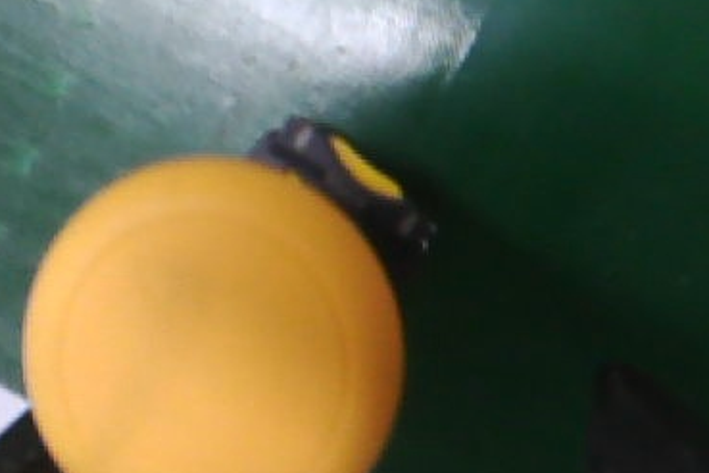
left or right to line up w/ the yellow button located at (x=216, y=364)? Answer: left
